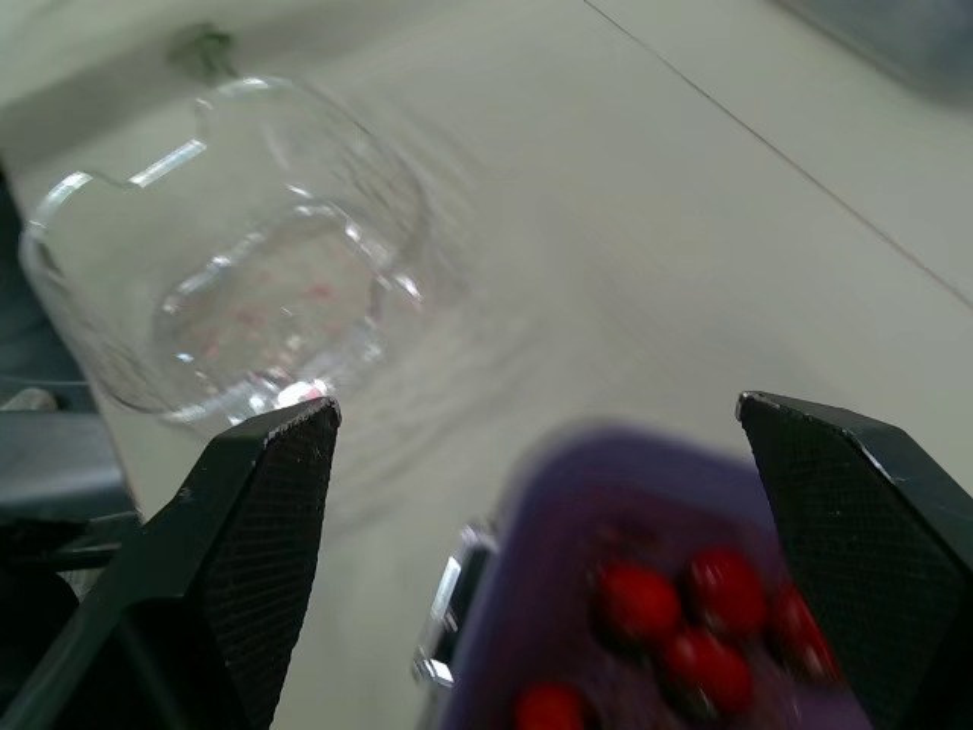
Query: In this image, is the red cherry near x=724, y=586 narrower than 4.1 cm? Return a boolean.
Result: true
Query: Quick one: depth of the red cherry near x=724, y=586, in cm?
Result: 20.4
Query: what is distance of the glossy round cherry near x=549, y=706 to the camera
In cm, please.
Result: 19.4
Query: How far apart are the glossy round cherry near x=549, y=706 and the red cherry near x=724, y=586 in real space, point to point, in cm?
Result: 7.2
